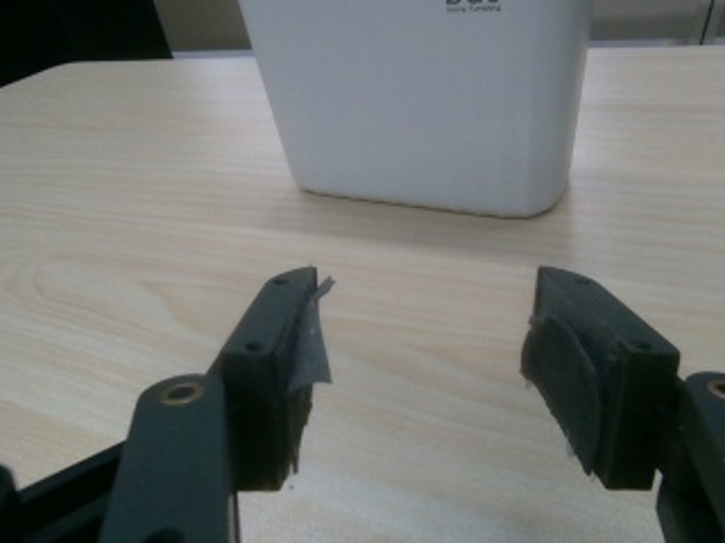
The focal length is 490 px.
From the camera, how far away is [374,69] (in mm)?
204

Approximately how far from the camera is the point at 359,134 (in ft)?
0.758

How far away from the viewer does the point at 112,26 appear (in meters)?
1.264

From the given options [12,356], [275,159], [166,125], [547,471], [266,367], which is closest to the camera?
[266,367]

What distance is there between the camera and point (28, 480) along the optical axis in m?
0.153

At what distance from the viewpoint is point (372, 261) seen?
0.217 meters

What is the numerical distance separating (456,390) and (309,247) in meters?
0.104

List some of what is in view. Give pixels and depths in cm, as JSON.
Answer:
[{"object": "tub", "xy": [418, 102], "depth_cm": 20.7}]

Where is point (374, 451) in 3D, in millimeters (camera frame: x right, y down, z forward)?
(4, 54, 147)

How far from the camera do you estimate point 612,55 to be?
37.1 cm

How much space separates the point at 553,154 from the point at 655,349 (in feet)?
0.510

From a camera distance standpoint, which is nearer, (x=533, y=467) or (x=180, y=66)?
(x=533, y=467)

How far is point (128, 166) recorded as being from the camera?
0.334 meters

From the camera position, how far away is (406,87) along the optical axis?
0.666 ft

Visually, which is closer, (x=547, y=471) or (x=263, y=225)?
(x=547, y=471)

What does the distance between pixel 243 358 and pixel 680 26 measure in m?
1.620

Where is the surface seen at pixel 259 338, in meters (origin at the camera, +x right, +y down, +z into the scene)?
(-0.015, 0.010, 0.075)

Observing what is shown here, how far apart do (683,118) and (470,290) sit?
0.634 feet
